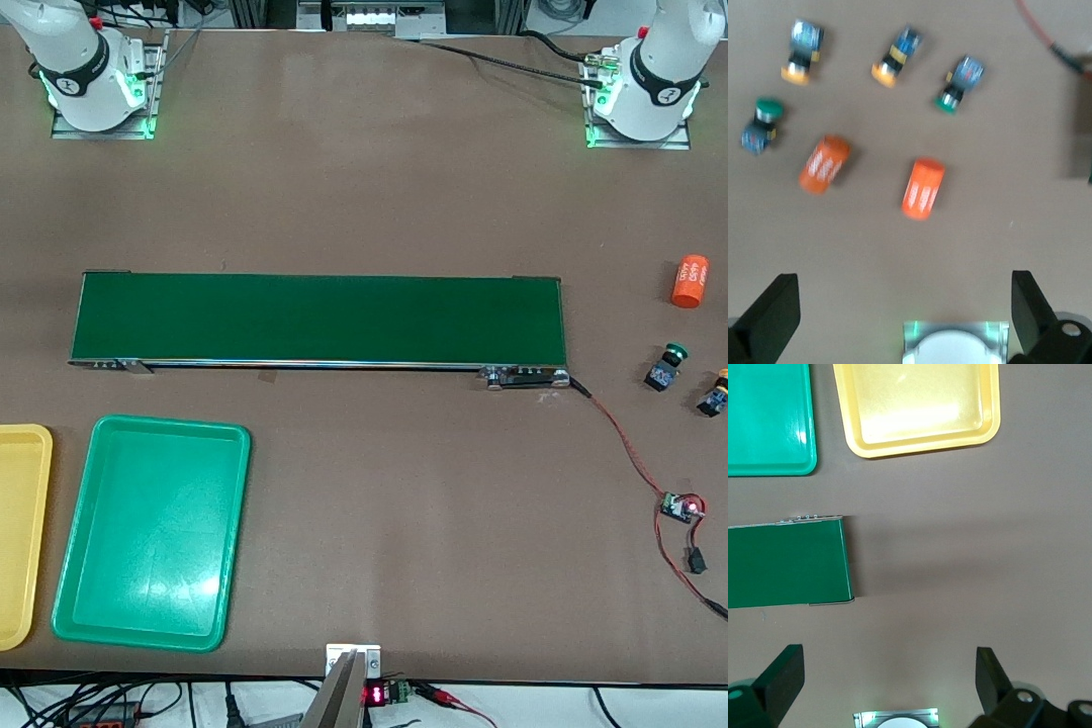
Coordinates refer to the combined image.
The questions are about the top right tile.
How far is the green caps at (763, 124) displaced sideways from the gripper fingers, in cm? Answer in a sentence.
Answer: The lateral offset of the green caps at (763, 124) from the gripper fingertips is 23.4 centimeters to the left.
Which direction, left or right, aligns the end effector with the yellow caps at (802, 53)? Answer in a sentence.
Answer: With respect to the fingers, the yellow caps at (802, 53) is located on the left.
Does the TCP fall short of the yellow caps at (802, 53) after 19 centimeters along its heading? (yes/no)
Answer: Yes.
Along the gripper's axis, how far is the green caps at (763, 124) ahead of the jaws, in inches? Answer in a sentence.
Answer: Measured along the approach axis, the fingertips are short of the green caps at (763, 124) by 14.4 inches.
